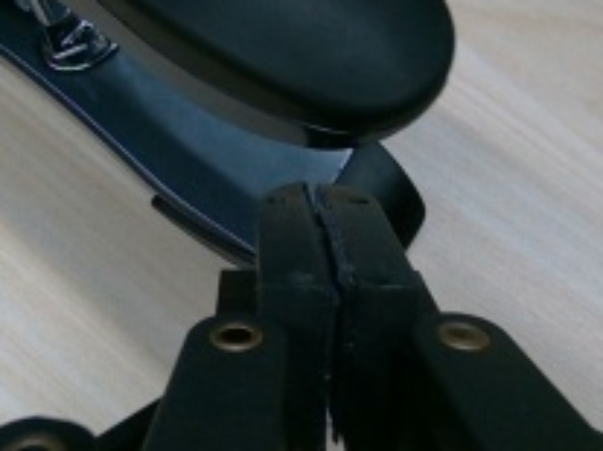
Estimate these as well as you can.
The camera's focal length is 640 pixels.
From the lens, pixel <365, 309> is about 2.9in away.
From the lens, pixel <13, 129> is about 7.2in away.
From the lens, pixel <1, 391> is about 6.4in away.
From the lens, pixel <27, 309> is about 6.6in away.
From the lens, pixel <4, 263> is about 6.7in away.
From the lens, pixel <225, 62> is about 3.5in away.
